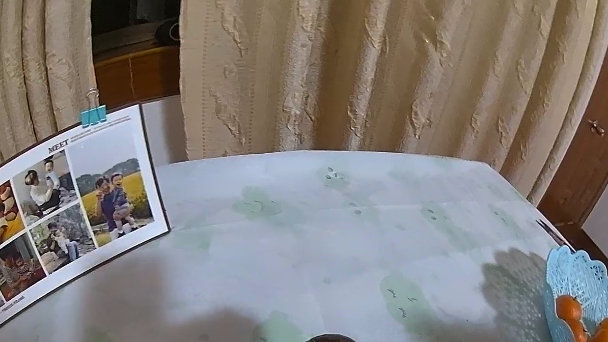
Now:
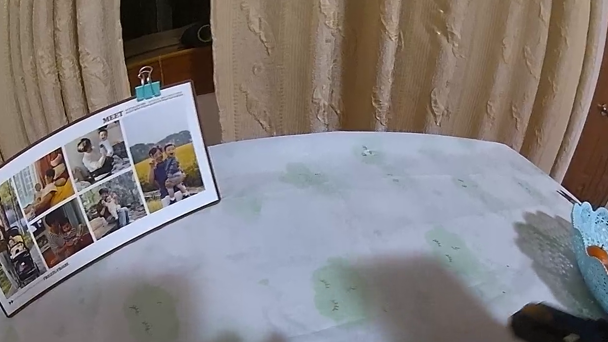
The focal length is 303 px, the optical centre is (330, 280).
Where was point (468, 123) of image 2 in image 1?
[450, 135]
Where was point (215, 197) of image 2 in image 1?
[165, 228]
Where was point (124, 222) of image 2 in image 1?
[74, 256]
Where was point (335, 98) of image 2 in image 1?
[310, 103]
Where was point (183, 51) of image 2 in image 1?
[154, 50]
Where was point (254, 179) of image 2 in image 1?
[207, 206]
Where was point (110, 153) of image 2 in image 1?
[56, 186]
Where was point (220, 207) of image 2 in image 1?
[169, 240]
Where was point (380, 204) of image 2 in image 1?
[336, 243]
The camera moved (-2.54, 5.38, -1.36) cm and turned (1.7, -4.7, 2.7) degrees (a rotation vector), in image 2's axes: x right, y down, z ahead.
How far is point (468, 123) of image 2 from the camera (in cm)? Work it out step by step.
In image 1: (450, 135)
Lens distortion: too large to triangulate
Estimated depth ≈ 74.0 cm
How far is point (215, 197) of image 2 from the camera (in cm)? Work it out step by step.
In image 1: (165, 228)
Lens distortion: too large to triangulate
Estimated depth ≈ 31.1 cm
